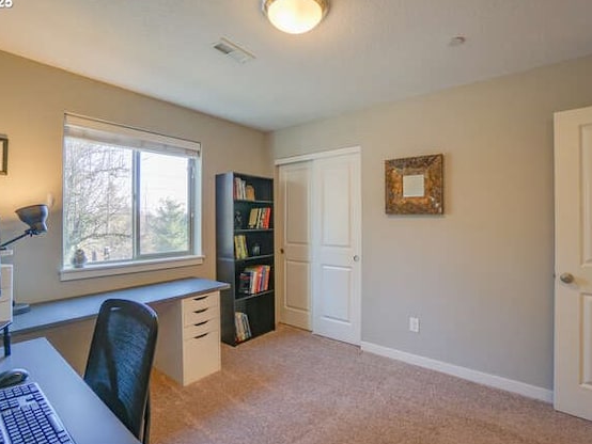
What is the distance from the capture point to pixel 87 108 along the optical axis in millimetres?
2446

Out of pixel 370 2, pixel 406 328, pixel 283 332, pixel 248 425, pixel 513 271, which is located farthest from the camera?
pixel 283 332

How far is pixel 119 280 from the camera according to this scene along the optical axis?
2640 millimetres

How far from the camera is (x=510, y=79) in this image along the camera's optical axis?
2293 mm

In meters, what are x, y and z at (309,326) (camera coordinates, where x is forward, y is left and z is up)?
(3.60, -0.16, -1.20)

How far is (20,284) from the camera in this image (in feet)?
7.13

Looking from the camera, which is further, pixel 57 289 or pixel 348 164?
pixel 348 164

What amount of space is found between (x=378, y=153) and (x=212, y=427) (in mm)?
2537

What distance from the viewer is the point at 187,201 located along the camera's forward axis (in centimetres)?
323

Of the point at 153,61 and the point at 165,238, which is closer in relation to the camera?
the point at 153,61

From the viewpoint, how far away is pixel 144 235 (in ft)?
9.46

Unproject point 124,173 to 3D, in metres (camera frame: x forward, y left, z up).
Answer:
(2.76, 1.49, 0.42)

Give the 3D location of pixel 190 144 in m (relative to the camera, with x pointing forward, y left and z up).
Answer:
(3.13, 1.04, 0.77)

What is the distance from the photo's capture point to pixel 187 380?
7.99 ft

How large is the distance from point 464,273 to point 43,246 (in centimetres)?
318

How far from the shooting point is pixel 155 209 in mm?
2973

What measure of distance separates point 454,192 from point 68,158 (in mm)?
3062

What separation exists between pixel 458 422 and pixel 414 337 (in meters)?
0.85

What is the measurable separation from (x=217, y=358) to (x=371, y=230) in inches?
70.5

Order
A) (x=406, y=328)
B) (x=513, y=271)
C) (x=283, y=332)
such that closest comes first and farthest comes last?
(x=513, y=271) < (x=406, y=328) < (x=283, y=332)

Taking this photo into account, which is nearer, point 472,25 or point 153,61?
point 472,25

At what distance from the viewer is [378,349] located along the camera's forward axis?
2.97 m

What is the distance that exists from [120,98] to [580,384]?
3935 millimetres
